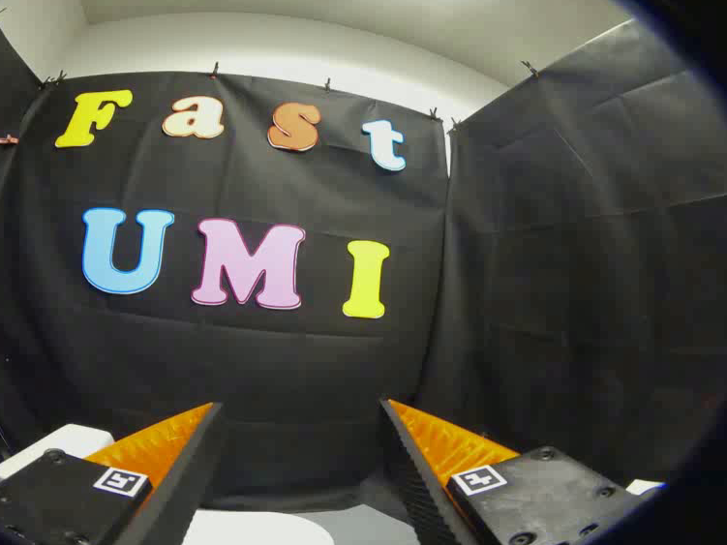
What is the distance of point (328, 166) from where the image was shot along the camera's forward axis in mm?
1116

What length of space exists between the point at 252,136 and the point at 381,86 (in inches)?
30.70

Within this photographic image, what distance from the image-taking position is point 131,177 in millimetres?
799

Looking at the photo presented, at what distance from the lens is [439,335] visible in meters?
1.178

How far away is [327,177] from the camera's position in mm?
1109

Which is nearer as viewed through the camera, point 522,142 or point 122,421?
point 122,421

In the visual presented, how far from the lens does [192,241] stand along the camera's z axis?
2.872ft

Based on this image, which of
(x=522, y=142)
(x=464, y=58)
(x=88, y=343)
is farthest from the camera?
(x=464, y=58)

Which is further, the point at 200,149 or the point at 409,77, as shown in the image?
the point at 409,77

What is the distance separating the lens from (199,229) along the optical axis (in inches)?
35.03

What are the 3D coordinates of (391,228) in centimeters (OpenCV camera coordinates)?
(11.0, -18.8, 119.1)

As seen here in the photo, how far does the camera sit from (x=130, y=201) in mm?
793

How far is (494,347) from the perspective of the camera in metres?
0.972

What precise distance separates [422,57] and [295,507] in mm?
2784

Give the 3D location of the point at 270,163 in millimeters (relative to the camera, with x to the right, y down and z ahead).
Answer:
(-313, -444, 1018)

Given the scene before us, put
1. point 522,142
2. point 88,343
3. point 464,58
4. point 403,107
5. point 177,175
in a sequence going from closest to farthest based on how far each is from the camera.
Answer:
point 88,343 < point 177,175 < point 522,142 < point 403,107 < point 464,58

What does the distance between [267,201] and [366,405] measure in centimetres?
89.0

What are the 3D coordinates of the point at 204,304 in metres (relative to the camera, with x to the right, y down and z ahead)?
(-0.474, 0.112, 0.865)

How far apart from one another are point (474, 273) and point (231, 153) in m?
0.995

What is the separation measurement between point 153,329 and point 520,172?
133.7 centimetres

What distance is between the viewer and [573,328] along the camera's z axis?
721 millimetres

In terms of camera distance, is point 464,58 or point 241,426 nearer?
point 241,426

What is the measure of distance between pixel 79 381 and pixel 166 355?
13.62 inches
